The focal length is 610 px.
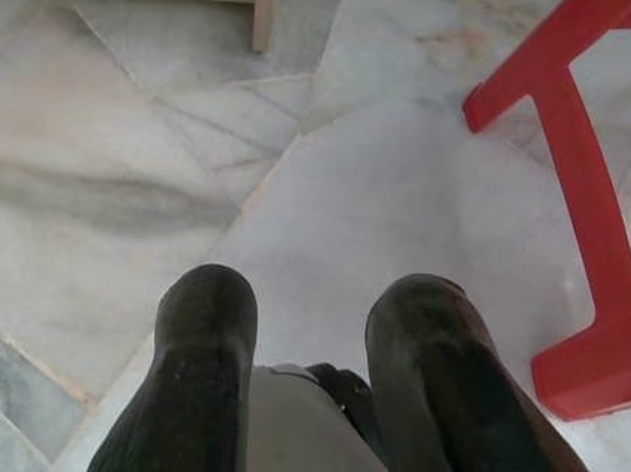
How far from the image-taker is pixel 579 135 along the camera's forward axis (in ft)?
1.60

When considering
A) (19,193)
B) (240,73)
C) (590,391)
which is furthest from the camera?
(240,73)

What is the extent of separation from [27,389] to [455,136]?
0.48m

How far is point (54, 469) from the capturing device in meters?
0.47

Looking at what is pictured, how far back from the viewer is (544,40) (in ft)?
1.73

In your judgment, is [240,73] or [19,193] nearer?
[19,193]

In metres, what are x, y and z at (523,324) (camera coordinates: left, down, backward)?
(-0.194, 0.084, -0.576)

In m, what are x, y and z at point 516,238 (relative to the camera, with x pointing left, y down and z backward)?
(-0.196, 0.004, -0.609)

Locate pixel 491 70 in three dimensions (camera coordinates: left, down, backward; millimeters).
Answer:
(-188, -177, -680)

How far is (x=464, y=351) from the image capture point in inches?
2.97

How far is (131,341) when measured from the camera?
1.707 feet

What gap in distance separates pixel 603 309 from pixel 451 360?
0.43m

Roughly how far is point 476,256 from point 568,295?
3.70 inches

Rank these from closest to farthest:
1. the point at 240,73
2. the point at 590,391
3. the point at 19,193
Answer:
the point at 590,391 < the point at 19,193 < the point at 240,73

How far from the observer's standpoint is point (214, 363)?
0.07m

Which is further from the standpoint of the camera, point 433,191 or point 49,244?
point 433,191

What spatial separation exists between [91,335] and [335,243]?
24.0 cm

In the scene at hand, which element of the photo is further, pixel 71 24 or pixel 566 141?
pixel 71 24

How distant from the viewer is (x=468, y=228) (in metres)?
0.61

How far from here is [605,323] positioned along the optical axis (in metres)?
0.46

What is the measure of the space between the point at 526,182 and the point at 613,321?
0.22 metres

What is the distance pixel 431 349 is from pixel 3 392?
512mm

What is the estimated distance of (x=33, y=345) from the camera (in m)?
0.51
